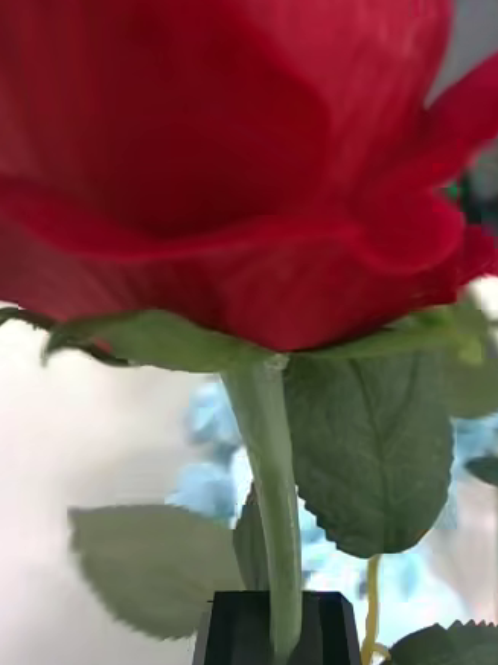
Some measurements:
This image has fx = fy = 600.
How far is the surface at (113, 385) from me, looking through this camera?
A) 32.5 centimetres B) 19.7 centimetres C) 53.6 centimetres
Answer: A
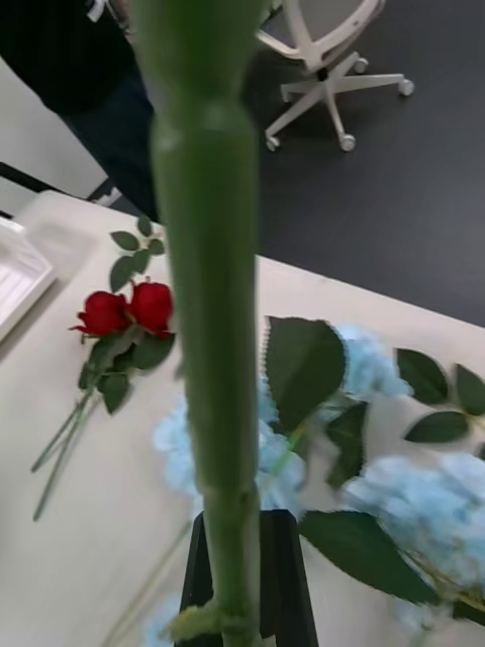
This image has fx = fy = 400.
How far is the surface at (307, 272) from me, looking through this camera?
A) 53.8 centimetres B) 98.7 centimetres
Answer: A
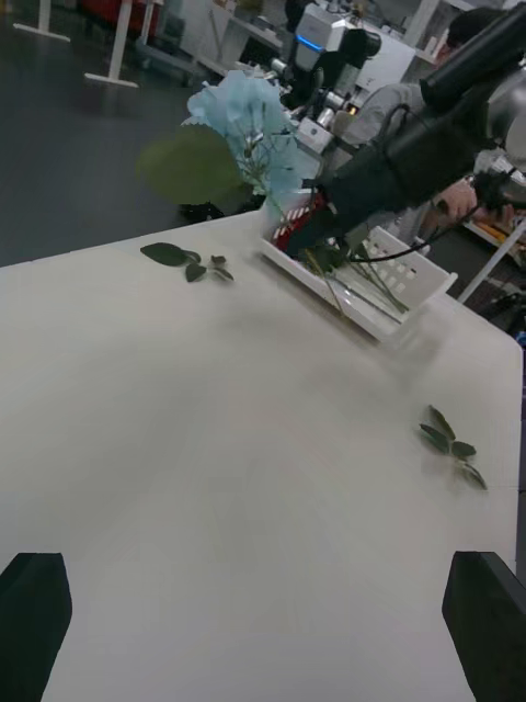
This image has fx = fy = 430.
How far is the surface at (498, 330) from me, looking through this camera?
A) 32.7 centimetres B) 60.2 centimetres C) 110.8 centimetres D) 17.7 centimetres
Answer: C
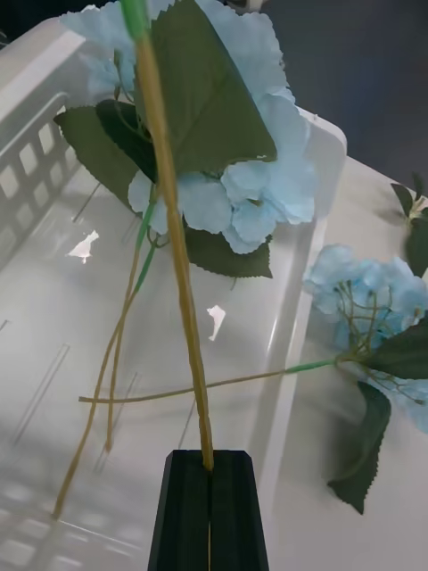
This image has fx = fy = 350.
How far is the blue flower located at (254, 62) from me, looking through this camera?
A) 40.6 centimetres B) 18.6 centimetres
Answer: B
